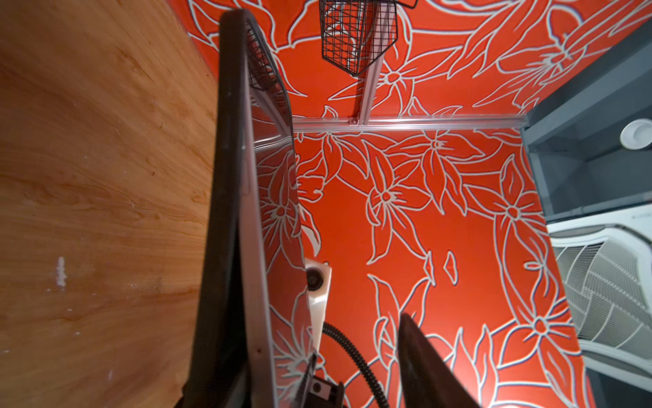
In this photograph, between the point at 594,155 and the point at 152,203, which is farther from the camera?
the point at 594,155

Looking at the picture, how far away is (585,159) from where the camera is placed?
7.320ft

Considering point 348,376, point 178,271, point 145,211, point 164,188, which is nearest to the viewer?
point 145,211

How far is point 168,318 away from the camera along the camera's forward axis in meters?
0.381

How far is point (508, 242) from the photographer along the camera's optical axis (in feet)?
2.209

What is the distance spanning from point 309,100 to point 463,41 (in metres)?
0.400

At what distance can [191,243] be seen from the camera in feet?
1.461

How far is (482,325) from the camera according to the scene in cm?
61.9

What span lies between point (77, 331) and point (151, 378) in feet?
0.504

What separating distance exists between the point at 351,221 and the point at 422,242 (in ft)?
0.712

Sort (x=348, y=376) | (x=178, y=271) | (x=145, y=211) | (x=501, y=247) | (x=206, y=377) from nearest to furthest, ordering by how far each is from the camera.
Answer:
(x=206, y=377), (x=145, y=211), (x=178, y=271), (x=348, y=376), (x=501, y=247)

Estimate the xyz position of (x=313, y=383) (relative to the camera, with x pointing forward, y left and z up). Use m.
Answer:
(0.167, 0.012, -0.127)

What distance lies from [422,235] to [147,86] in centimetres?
70.2

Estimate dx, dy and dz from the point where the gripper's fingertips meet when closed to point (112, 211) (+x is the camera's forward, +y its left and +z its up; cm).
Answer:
(19.0, 27.2, 3.4)

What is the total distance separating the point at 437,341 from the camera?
0.613 meters

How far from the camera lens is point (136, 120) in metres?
0.324

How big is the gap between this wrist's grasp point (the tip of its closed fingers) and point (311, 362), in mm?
78

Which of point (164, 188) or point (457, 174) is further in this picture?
point (457, 174)

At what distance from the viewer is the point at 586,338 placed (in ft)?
4.991

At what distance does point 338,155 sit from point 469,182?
0.423 m

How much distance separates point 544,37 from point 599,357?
6.650 feet

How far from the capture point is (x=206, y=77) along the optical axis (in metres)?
0.514

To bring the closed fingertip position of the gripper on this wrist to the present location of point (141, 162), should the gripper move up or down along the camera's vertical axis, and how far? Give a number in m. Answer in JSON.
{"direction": "up", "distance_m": 0.098}

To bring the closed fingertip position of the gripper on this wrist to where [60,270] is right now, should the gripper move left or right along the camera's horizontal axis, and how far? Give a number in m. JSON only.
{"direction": "left", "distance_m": 0.272}

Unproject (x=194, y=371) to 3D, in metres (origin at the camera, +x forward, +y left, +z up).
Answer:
(0.060, 0.036, -0.043)

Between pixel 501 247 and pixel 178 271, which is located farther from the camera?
pixel 501 247

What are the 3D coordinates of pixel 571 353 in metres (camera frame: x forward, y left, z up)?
(0.596, -0.631, -0.382)
